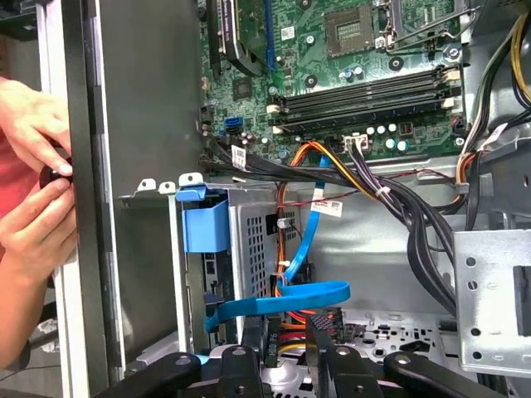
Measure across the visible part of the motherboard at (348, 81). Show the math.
Actual span ≈ 24.7 cm
Edges: (202, 81), (461, 81)
Span in the image = 461 - 202 = 259 px
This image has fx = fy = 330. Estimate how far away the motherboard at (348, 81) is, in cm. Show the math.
Depth = focal length · actual span / span in the image = 330 · 24.7 / 259 = 31.5 cm
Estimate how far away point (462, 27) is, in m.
0.262
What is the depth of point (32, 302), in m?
0.505
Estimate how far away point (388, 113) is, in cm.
26.7
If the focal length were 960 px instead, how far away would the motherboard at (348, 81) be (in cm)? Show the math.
Depth = focal length · actual span / span in the image = 960 · 24.7 / 259 = 91.6 cm
